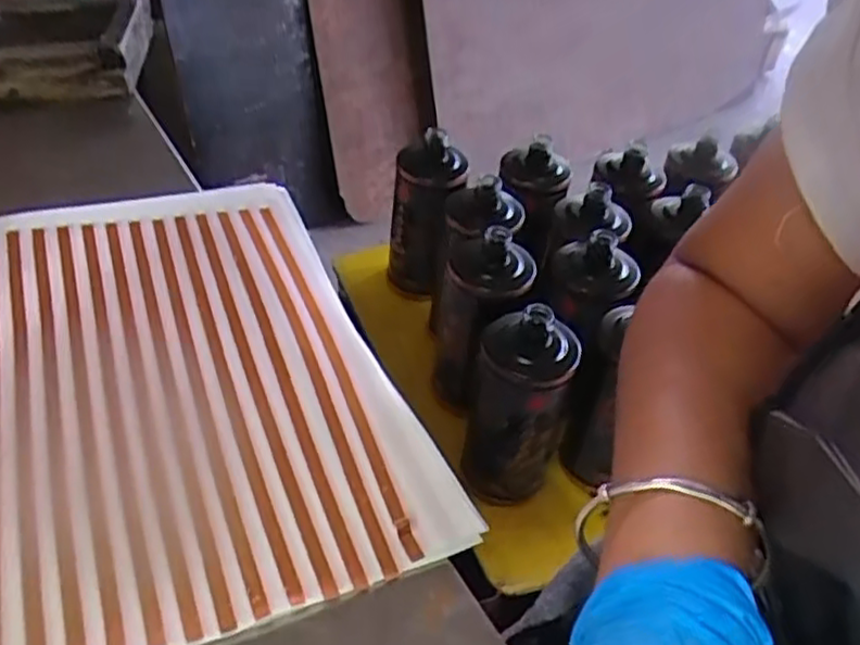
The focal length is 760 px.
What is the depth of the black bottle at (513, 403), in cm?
64.2
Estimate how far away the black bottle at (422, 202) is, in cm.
85.3
